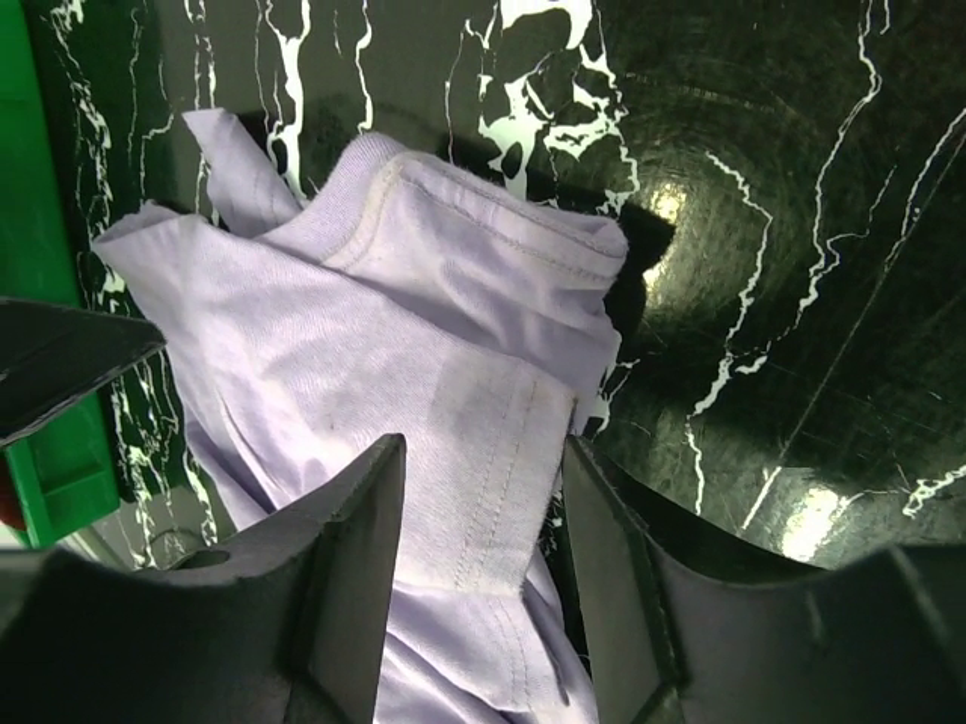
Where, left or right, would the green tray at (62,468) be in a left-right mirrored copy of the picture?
right
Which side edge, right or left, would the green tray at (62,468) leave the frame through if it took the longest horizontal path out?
right
